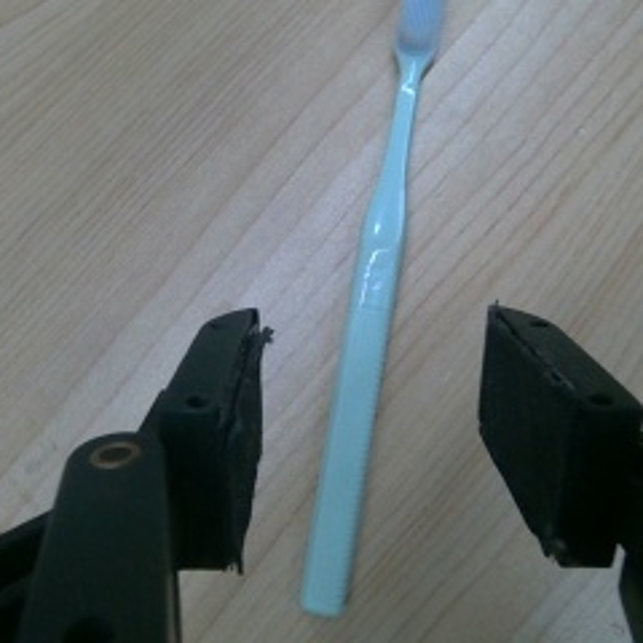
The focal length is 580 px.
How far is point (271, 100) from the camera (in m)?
0.175
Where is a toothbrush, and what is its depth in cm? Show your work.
Pixel: (336, 537)
Edge pixels: (351, 303), (393, 310)
Size in the image = √((393 − 351)² + (310 − 303)²) = 43 px
Physical size ≈ 1.2 cm
Depth = focal length × physical size / size in the image = 580 × 1.2 / 43 = 16.2 cm
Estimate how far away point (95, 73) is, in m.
0.182
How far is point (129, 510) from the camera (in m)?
0.060
